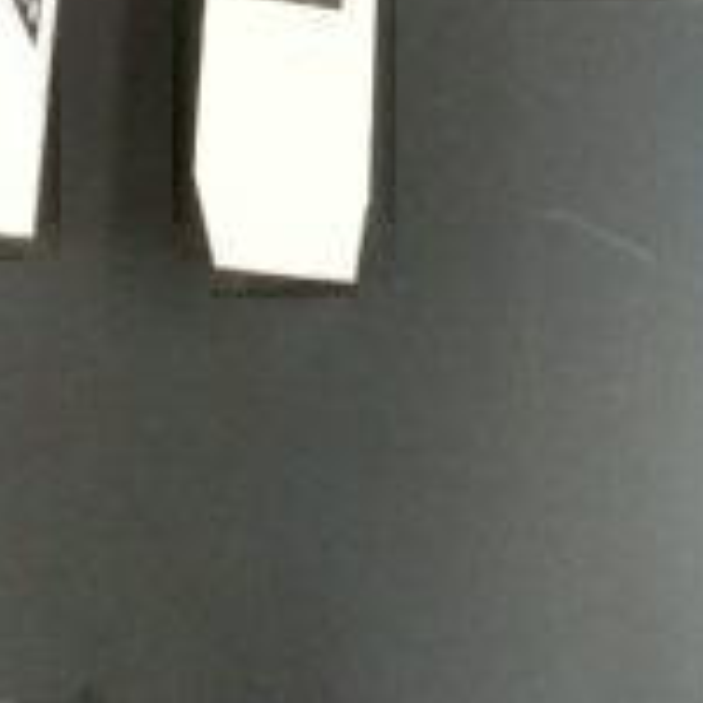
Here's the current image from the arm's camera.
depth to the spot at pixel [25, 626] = 148 mm
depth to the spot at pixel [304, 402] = 157 mm
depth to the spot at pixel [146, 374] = 155 mm
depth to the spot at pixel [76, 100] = 161 mm
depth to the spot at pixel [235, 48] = 133 mm
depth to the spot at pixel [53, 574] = 149 mm
